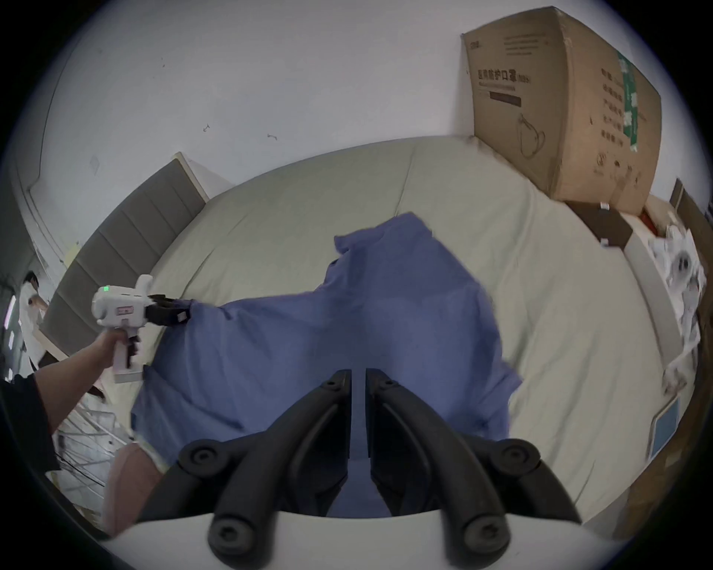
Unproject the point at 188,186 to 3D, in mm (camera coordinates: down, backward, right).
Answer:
(-576, -876, -973)

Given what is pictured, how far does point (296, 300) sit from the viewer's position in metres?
0.305

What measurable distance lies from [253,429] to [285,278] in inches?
9.69

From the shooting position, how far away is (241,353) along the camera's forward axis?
269 millimetres

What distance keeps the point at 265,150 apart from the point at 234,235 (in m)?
0.623

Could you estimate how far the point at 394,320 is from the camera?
24.9 cm

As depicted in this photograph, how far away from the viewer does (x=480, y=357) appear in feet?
0.646

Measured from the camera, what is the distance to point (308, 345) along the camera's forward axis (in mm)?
255

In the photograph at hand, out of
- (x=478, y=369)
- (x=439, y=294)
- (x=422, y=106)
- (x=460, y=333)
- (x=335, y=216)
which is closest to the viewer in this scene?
(x=478, y=369)

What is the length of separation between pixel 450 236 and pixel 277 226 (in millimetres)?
391

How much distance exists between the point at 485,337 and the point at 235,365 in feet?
1.088

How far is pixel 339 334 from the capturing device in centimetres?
25.5

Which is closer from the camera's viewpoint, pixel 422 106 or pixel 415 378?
pixel 415 378

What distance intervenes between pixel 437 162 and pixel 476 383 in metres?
0.591

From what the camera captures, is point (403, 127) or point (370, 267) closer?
point (370, 267)

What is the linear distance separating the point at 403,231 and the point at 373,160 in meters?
0.436

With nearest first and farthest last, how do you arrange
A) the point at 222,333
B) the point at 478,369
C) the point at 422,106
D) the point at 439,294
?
1. the point at 478,369
2. the point at 439,294
3. the point at 222,333
4. the point at 422,106

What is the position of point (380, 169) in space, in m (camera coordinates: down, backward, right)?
(-0.343, -0.561, 0.072)

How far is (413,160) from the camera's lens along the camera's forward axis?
0.563m

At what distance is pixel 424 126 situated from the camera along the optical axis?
2.369 feet

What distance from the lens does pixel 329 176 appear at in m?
0.618

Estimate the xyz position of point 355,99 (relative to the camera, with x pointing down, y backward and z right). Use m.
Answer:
(-0.780, -0.657, -0.002)

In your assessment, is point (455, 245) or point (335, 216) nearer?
point (455, 245)
